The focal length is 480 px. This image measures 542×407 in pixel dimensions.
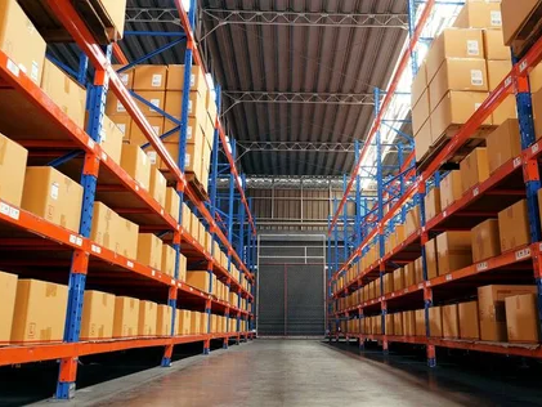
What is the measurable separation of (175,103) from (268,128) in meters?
11.5

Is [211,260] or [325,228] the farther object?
[325,228]

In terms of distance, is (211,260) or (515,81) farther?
(211,260)

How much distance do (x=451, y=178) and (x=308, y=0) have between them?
7708 millimetres

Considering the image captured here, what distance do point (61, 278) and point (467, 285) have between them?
510cm

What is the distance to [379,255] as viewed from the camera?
390 inches

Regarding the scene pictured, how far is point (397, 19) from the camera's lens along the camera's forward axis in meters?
11.8

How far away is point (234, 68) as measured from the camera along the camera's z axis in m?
14.2

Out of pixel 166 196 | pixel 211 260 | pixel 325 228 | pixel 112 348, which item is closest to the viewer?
pixel 112 348

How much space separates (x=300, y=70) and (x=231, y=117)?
3.96 m

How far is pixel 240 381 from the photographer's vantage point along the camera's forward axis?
433 cm

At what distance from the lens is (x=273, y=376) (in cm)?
474

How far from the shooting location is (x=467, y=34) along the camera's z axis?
5.36 metres

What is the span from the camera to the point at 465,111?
202 inches

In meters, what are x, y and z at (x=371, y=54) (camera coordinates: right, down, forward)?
(2.82, -4.17, 13.29)

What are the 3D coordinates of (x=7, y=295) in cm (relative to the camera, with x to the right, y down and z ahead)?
(-146, 51, 276)

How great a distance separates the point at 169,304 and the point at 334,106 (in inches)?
455

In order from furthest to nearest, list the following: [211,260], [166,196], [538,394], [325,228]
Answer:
[325,228], [211,260], [166,196], [538,394]

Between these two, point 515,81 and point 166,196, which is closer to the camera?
point 515,81

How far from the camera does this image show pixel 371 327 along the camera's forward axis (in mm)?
10733

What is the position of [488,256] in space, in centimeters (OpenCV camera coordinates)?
(206, 51, 442)

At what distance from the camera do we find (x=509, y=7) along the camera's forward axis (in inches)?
158

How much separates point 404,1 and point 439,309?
832cm
